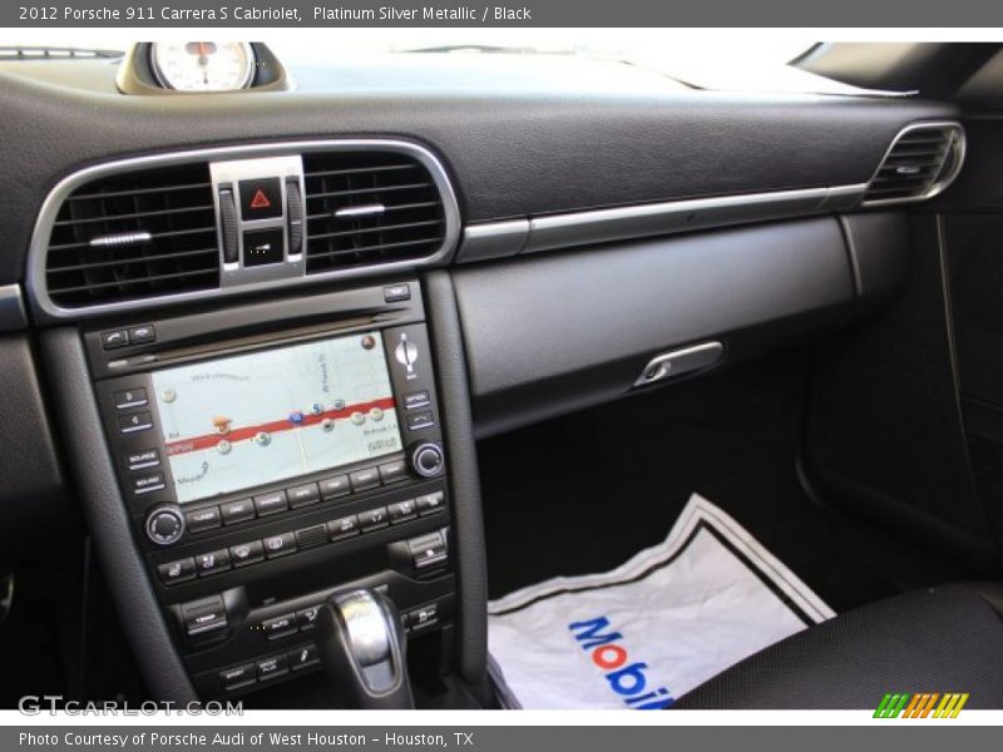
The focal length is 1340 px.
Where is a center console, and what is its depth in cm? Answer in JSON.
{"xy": [282, 474], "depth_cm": 99.4}
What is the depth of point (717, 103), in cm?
110.8
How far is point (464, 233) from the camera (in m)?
1.022
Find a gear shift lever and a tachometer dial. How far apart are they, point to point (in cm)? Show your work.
Gear shift lever: at (365, 649), depth ~ 90.2 cm
Tachometer dial: at (203, 65), depth ~ 93.0 cm
Gap in the image plane ~ 41.6 cm
Depth gap = 93.0 - 90.2 = 2.8 cm
Straight-line distance = sqrt(gap in the image plane**2 + depth gap**2) = sqrt(41.6**2 + 2.8**2) = 41.7 cm
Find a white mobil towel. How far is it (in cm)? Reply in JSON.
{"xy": [648, 619], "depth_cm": 131.7}
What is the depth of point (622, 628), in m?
1.304
